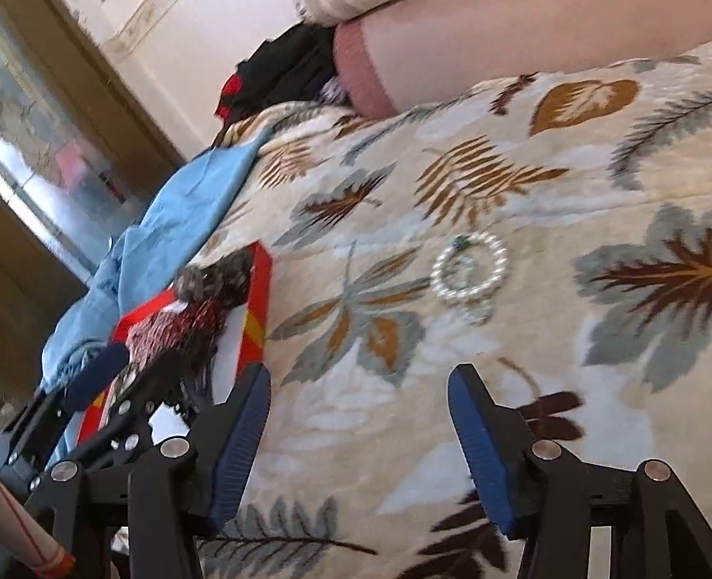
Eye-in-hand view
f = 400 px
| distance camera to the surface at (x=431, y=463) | 21.5 cm |
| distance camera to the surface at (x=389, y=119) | 61.1 cm |
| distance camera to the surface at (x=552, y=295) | 24.9 cm |
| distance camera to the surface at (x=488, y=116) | 44.7 cm |
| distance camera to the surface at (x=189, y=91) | 116.5 cm |
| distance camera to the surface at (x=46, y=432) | 16.2 cm |
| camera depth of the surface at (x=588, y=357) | 20.6 cm |
